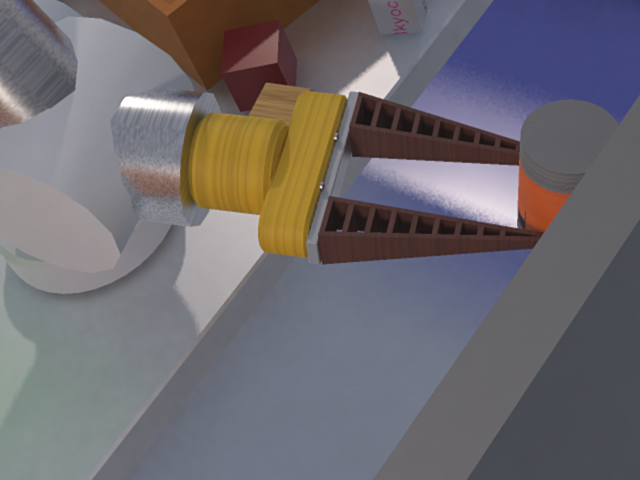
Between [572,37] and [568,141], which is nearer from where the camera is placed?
[568,141]

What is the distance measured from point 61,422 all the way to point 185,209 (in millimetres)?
186

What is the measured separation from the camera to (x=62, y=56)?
70.1cm

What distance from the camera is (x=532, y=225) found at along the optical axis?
675mm

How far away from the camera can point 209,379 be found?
163.1 centimetres

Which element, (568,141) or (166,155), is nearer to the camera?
(568,141)

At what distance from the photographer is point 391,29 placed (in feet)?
3.008

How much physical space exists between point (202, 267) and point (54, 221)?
161mm

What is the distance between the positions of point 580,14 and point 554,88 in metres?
0.130

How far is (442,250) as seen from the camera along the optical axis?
0.675 metres

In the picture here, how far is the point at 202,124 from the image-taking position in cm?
70.5

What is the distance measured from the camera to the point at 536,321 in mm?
334

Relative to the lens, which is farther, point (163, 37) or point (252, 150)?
point (163, 37)

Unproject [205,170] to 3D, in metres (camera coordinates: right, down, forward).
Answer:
(-0.059, -0.036, 0.698)

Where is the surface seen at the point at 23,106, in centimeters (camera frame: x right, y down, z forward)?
(-15.2, -6.8, 69.0)

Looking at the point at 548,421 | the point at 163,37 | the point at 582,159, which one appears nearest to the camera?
the point at 548,421

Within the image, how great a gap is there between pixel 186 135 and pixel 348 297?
0.962 meters

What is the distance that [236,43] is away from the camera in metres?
0.903

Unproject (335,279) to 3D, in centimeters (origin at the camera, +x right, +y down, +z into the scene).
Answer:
(1.9, 4.9, 166.3)

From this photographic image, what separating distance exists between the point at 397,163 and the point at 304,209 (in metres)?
1.072

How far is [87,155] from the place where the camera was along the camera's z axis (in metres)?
0.687

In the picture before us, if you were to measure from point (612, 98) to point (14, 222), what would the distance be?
112.3 centimetres

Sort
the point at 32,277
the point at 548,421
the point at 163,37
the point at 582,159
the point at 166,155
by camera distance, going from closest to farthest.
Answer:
the point at 548,421 < the point at 582,159 < the point at 166,155 < the point at 32,277 < the point at 163,37
